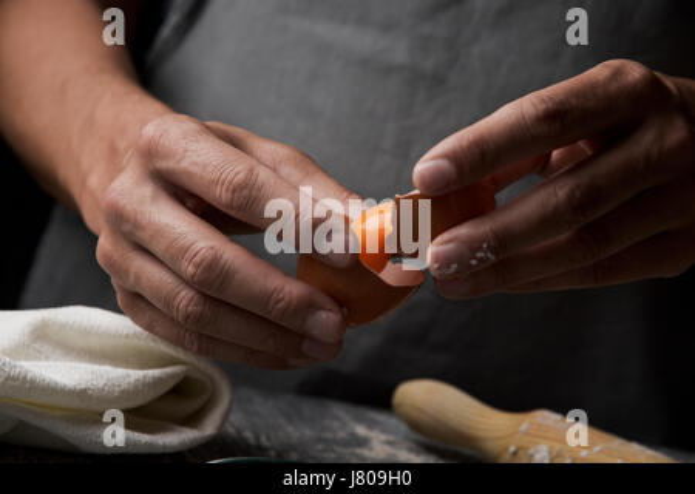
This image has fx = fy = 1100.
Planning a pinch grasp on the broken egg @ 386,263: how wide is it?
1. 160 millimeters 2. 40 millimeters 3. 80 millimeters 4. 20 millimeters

2

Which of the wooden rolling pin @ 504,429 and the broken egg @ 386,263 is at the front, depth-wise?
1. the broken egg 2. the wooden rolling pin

1

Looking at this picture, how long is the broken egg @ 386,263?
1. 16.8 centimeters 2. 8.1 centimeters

2

